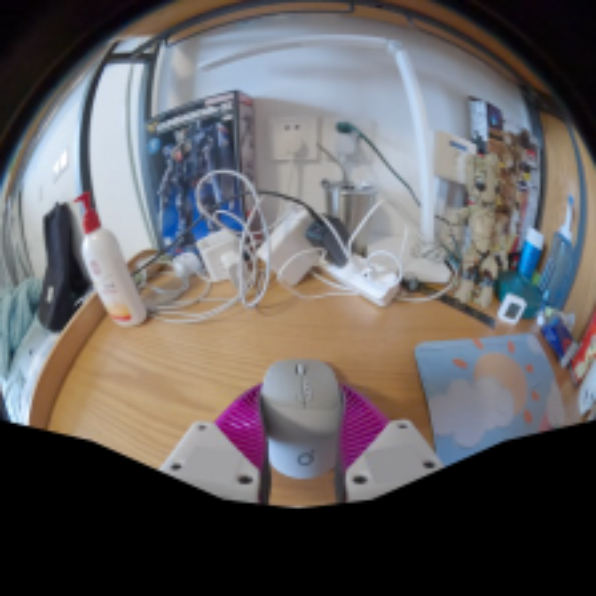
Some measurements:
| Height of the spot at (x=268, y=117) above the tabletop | 253 mm |
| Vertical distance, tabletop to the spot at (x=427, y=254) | 32 mm |
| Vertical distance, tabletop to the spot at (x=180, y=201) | 122 mm |
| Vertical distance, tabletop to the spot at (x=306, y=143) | 197 mm |
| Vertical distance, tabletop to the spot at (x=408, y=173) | 155 mm |
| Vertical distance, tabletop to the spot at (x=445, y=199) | 119 mm |
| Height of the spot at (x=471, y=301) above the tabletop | 0 mm |
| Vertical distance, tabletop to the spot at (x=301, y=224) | 92 mm |
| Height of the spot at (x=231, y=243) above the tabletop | 59 mm |
